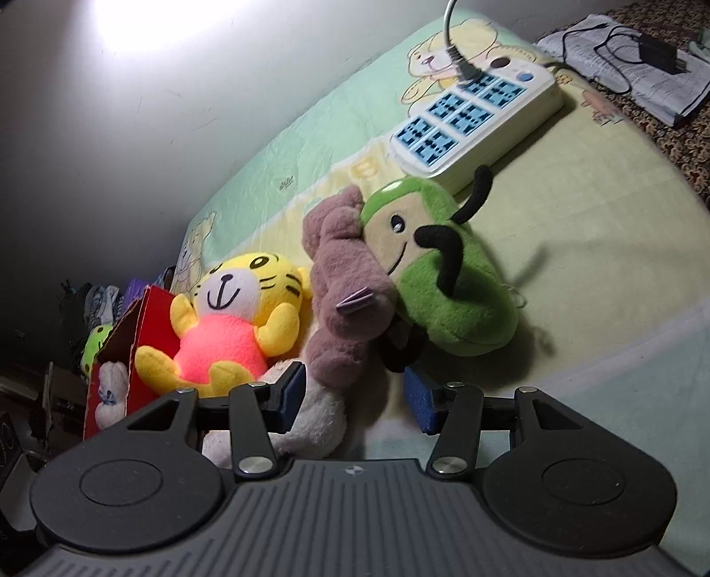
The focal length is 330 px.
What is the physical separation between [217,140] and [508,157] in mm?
576

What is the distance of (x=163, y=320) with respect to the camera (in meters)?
0.294

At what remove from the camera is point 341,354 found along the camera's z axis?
0.684 ft

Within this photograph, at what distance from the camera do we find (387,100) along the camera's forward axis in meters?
0.397

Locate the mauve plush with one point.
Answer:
(346, 302)

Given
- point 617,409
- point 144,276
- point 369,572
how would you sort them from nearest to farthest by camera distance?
point 369,572 → point 617,409 → point 144,276

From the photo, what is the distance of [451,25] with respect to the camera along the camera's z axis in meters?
0.383

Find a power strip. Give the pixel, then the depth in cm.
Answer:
(475, 116), 24.0 cm

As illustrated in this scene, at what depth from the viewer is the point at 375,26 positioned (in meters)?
0.439

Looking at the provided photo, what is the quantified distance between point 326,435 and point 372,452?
0.130ft

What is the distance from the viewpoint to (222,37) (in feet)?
1.371

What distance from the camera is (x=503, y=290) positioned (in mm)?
168

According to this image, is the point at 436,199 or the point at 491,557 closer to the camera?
the point at 491,557

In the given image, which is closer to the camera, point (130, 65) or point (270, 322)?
point (270, 322)

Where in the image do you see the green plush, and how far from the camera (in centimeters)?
(443, 284), 16.3 centimeters

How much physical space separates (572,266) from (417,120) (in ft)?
0.644

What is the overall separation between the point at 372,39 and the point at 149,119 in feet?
1.516

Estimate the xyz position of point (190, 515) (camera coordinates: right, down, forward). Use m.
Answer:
(-0.026, 0.036, 0.039)

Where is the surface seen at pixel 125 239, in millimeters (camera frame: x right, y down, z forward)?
(-655, -140, 768)

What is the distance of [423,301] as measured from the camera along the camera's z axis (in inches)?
6.94
